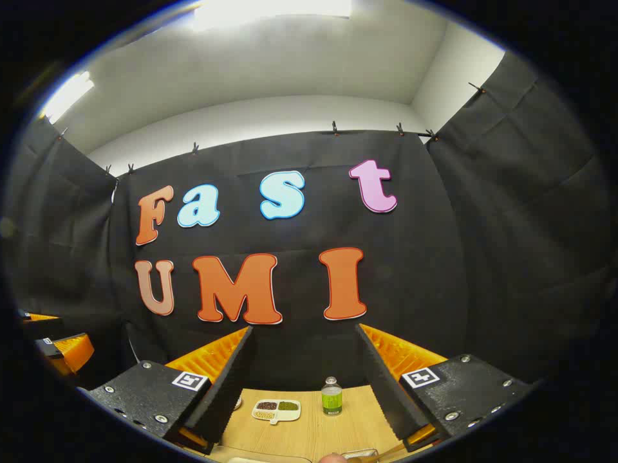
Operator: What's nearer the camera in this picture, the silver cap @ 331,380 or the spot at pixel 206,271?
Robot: silver cap @ 331,380
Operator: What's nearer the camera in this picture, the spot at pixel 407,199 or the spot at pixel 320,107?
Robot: spot at pixel 407,199
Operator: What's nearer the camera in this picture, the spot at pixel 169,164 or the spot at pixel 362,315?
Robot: spot at pixel 362,315
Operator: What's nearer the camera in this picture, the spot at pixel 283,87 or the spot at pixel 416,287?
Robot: spot at pixel 416,287
